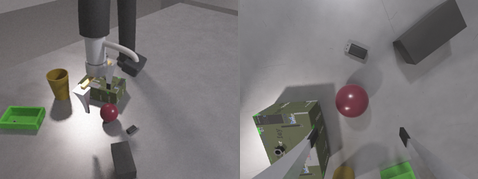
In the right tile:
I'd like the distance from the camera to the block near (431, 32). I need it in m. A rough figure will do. 0.16m
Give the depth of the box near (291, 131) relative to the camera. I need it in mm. 182mm
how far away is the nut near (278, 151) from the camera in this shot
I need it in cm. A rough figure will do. 19cm
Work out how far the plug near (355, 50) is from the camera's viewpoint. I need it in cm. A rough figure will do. 19cm
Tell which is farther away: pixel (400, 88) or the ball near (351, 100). Pixel (400, 88)
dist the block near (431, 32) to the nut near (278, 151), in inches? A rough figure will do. 12in
